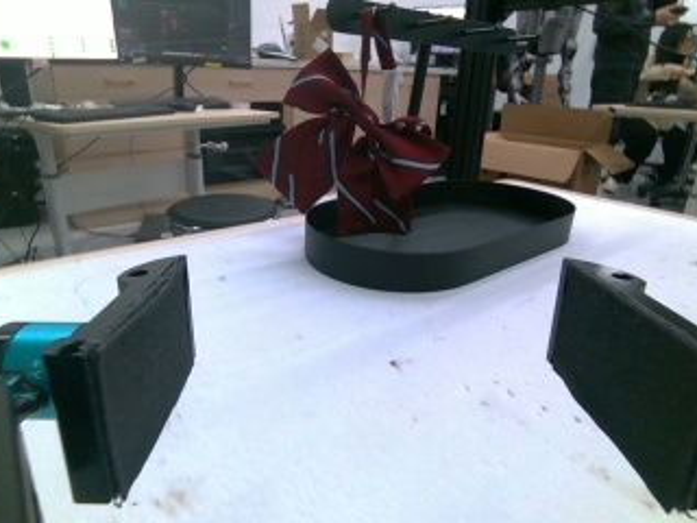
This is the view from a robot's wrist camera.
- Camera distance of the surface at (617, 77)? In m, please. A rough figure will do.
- Close to 2.39 meters.
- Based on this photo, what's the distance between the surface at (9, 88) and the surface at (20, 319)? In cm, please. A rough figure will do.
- Roughly 155 centimeters in a straight line.
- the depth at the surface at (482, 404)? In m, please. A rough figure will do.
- Roughly 0.23 meters from the viewpoint.
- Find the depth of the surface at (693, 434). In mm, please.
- About 68 millimeters from the camera.
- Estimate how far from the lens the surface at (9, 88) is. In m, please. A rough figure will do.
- Around 1.41 meters.
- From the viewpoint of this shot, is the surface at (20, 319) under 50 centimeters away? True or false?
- True.
